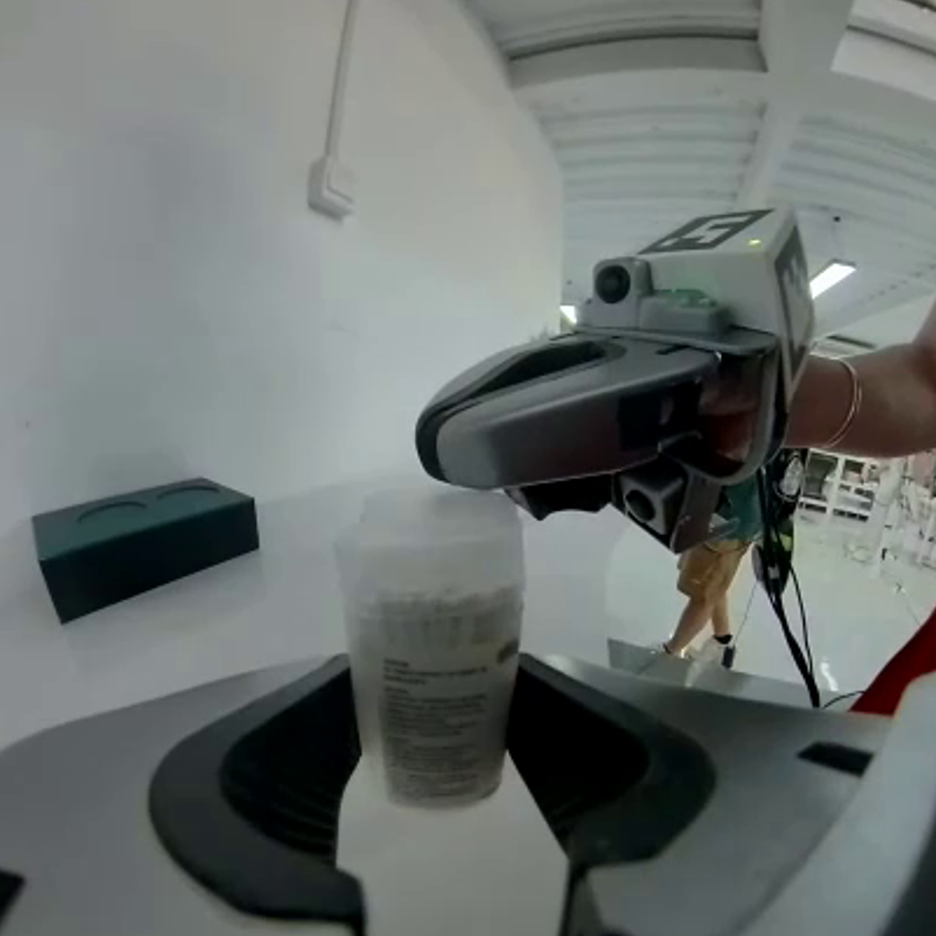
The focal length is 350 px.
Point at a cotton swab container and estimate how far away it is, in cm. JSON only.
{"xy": [437, 661], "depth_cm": 7.4}
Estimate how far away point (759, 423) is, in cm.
10.6
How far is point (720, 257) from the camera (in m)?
0.099
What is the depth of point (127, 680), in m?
0.194
